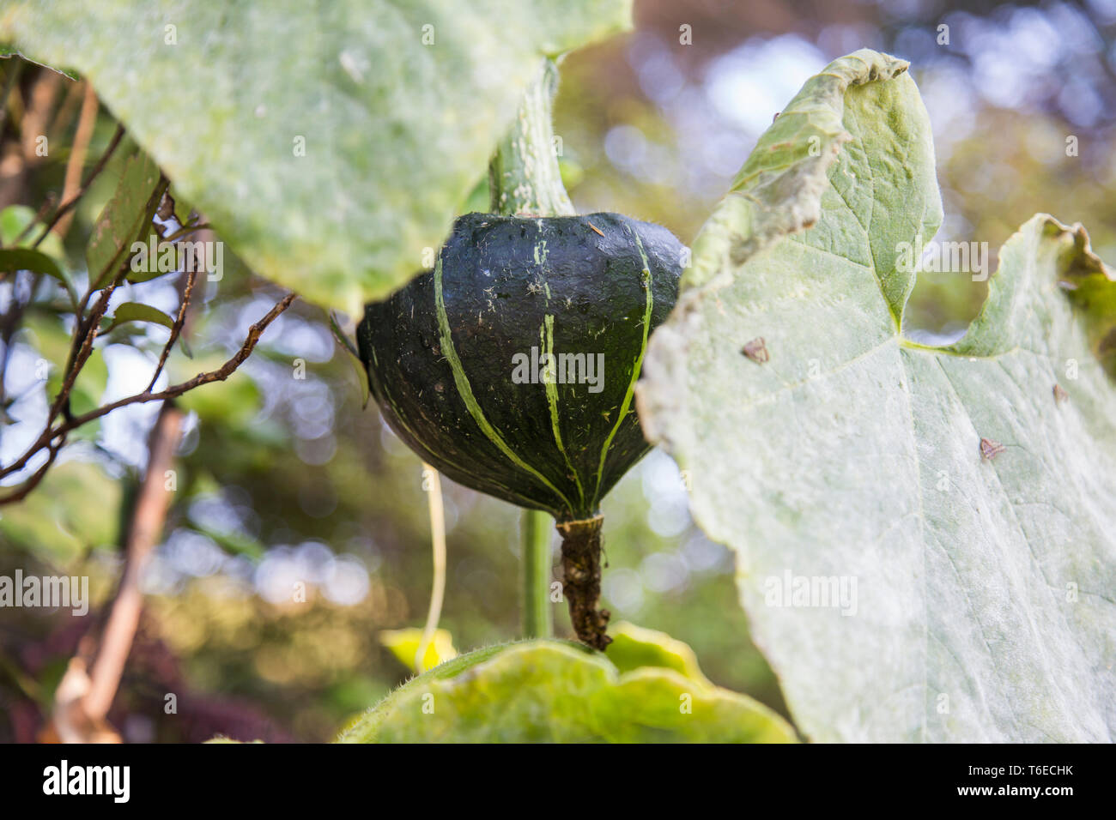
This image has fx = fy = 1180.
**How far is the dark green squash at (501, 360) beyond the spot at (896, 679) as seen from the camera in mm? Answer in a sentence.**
The dark green squash at (501, 360) is 94 mm farther back.

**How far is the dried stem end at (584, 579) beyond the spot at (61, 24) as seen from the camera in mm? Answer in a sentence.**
The dried stem end at (584, 579) is 132 mm farther back.

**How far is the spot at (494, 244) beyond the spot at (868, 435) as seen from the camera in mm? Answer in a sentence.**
The spot at (494, 244) is 65 mm farther back.

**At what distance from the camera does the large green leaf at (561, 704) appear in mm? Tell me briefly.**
Around 364 mm.

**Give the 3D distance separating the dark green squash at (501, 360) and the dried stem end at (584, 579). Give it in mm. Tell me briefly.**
Just about 97 mm.

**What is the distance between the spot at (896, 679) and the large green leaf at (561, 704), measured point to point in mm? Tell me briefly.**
About 101 mm apart.

